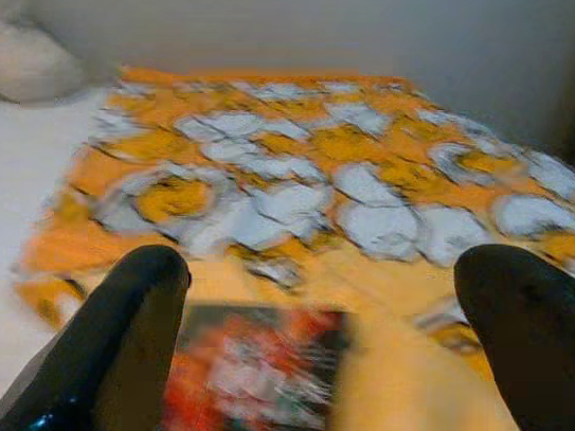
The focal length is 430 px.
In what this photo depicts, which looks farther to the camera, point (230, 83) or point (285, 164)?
point (230, 83)

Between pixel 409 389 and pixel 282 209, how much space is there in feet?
1.179

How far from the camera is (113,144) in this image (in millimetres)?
745

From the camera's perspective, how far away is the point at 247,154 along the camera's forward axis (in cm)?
73.0

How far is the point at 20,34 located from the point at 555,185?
3.575ft

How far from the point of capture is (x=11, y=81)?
3.005ft

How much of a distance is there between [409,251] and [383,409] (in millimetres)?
285

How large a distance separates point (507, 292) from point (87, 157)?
725 millimetres

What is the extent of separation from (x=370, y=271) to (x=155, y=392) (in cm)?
39.4

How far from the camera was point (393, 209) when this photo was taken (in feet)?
1.910

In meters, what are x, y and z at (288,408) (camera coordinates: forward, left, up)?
(0.272, -0.001, -0.124)

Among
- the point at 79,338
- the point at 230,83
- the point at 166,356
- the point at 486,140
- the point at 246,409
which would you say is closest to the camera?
the point at 79,338

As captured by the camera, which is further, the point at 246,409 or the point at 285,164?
the point at 285,164

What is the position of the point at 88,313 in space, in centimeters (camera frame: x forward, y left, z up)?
(7.0, 3.2, -1.6)

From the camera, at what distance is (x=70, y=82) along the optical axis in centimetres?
98.5

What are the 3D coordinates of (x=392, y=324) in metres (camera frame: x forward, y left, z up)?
(0.287, -0.071, -0.074)

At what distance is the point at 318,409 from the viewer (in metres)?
0.268

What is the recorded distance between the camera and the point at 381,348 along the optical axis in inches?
10.52

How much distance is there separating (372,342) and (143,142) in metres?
0.608

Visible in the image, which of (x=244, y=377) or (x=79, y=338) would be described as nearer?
(x=79, y=338)

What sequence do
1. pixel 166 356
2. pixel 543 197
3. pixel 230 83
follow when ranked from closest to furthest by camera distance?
1. pixel 166 356
2. pixel 543 197
3. pixel 230 83

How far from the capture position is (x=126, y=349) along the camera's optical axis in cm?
6.5

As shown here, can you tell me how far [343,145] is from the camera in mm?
780
